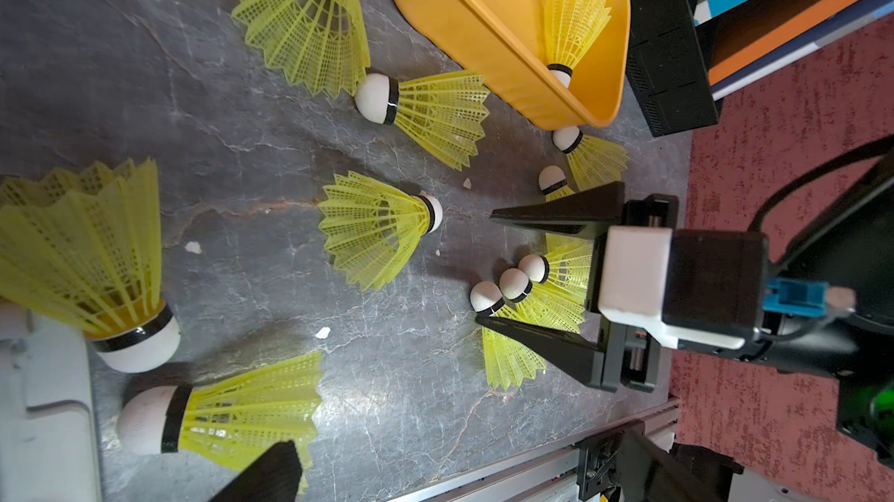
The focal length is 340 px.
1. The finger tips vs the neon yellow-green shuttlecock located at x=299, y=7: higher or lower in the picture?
lower
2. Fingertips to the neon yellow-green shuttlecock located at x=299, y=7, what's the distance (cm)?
22.8cm
